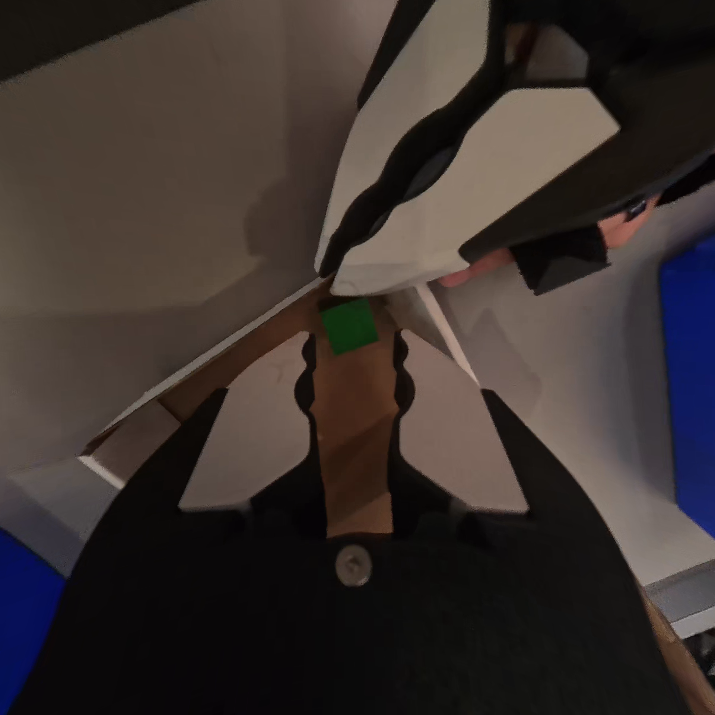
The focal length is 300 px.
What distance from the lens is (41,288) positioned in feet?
0.490

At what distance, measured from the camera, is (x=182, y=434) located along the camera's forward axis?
77mm

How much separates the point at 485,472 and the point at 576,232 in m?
0.069

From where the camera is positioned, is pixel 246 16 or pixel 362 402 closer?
pixel 246 16

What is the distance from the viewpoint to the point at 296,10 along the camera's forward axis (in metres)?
0.126

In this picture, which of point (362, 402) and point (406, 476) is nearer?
point (406, 476)

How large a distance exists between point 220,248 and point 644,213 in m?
0.192

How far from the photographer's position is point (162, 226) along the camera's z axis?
14.8 centimetres

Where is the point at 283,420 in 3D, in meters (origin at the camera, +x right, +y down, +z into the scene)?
(-0.020, 0.017, 0.081)

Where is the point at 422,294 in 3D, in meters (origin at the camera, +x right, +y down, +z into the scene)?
(0.025, -0.025, 0.118)

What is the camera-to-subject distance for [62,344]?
160 millimetres

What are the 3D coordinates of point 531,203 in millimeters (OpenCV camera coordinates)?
(43, -38, 75)

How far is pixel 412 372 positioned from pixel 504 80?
8.9 cm

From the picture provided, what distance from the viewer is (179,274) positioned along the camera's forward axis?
0.156 meters

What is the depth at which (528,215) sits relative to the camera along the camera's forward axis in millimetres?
75

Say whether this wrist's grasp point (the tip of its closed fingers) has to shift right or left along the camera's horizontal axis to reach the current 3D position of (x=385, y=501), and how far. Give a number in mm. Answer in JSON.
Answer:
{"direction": "right", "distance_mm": 19}

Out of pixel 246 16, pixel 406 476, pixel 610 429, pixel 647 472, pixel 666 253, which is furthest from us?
pixel 647 472

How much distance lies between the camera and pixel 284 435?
0.252 feet

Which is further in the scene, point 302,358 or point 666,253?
point 666,253

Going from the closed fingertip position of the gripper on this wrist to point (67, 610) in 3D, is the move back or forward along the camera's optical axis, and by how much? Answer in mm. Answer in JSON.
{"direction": "back", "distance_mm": 96}

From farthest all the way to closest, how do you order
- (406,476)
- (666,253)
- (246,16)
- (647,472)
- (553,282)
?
1. (647,472)
2. (666,253)
3. (246,16)
4. (553,282)
5. (406,476)

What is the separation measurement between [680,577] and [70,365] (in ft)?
2.053

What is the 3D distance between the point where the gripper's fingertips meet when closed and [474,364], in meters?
0.102

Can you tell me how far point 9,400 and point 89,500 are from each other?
79 mm

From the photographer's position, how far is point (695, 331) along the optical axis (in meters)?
0.189

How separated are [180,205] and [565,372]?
0.262 m

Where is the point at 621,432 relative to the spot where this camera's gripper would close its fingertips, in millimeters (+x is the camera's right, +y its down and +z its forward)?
(219, 72, 105)
